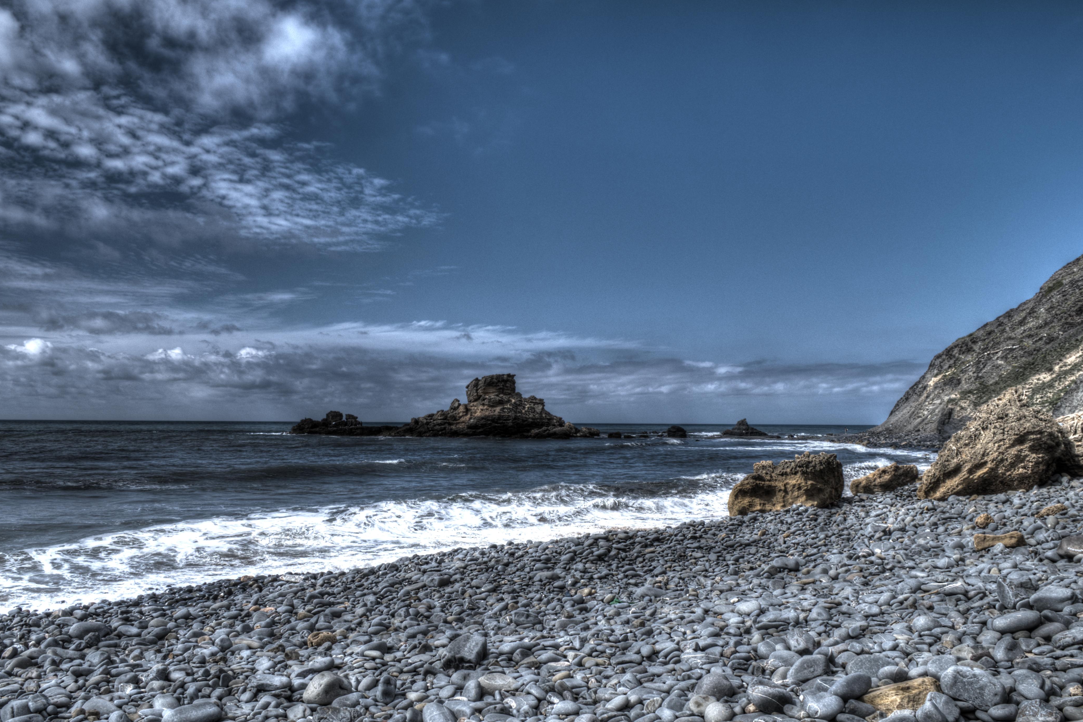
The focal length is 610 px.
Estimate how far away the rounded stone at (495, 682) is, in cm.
464.8
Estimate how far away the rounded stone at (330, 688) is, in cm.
461.7
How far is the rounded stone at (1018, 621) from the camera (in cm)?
452.3
